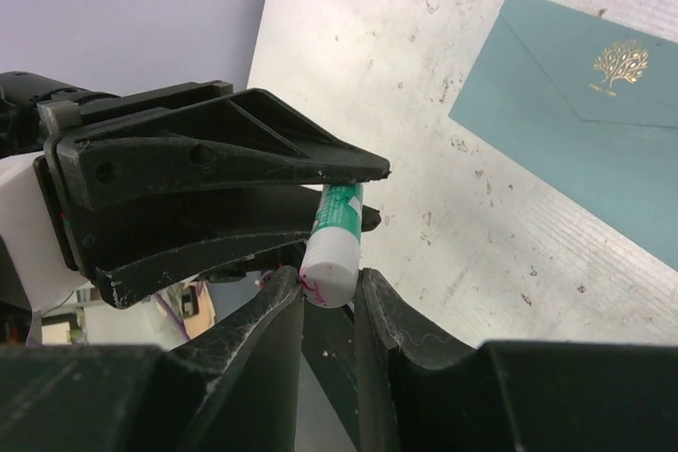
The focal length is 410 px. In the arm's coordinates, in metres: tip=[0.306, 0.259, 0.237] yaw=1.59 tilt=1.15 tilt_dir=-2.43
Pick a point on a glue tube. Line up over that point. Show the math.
Glue tube: pixel (330, 266)
Going straight down, the gripper lands at: (600, 233)
Gap right in the image ~ 0.013 m, after correcting for the viewing angle (in raw pixels, the point is left of the landing spot)
Gap up in the image ~ 0.007 m, after correcting for the viewing angle (in raw pixels, the point is below the landing spot)
Image right, in the arm's axes = (cos(yaw), sin(yaw)) = (cos(1.59), sin(1.59)) = (-0.019, 1.000)
Image up, in the arm's axes = (-sin(yaw), cos(yaw)) = (-1.000, -0.019)
Move = gap right * image right + gap up * image up = 0.013 * (-0.019, 1.000) + 0.007 * (-1.000, -0.019) = (-0.007, 0.013) m
New position = tip + move = (0.306, 0.259) + (-0.007, 0.013) = (0.299, 0.272) m
Distance to move = sqrt((-0.007)**2 + 0.013**2) = 0.015 m
Lined up before moving (within 0.02 m)? 0.015 < 0.02, so yes
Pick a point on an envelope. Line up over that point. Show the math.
Envelope: pixel (602, 104)
Going straight down, the gripper lands at: (600, 233)
Gap right in the image ~ -0.003 m
Gap up in the image ~ 0.089 m
Image right, in the arm's axes = (cos(yaw), sin(yaw)) = (cos(1.59), sin(1.59)) = (-0.019, 1.000)
Image up, in the arm's axes = (-sin(yaw), cos(yaw)) = (-1.000, -0.019)
Move = gap right * image right + gap up * image up = -0.003 * (-0.019, 1.000) + 0.089 * (-1.000, -0.019) = (-0.089, -0.005) m
New position = tip + move = (0.306, 0.259) + (-0.089, -0.005) = (0.217, 0.254) m
Distance to move = sqrt((-0.089)**2 + (-0.005)**2) = 0.089 m
Lined up before moving (within 0.02 m)? 0.089 >= 0.02, so no
